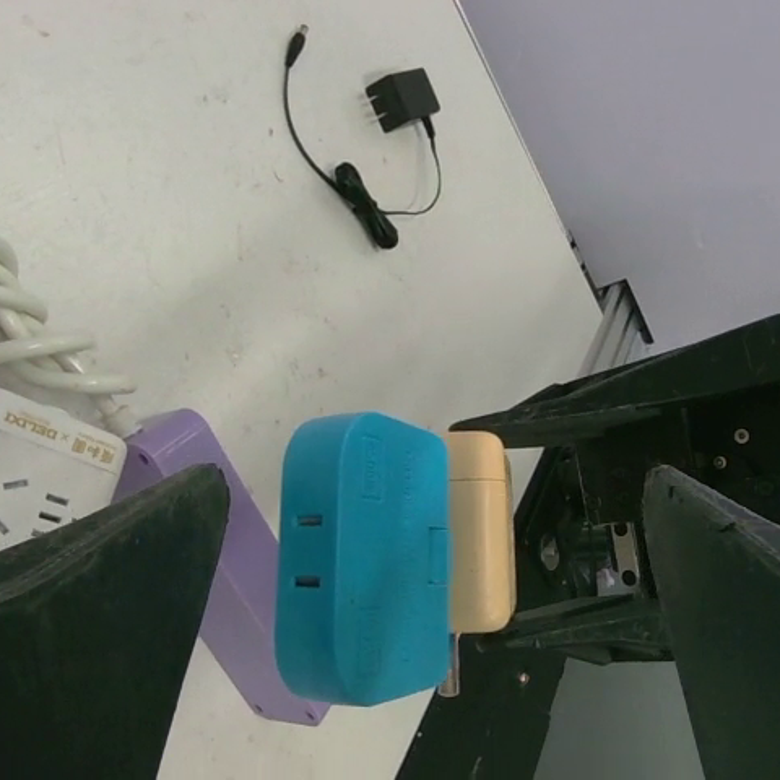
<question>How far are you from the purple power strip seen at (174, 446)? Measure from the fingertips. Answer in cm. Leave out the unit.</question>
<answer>17.5</answer>
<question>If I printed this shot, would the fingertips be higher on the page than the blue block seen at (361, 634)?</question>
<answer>yes</answer>
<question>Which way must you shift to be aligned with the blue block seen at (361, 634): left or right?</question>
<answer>left</answer>
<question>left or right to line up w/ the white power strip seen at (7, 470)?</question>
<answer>left</answer>
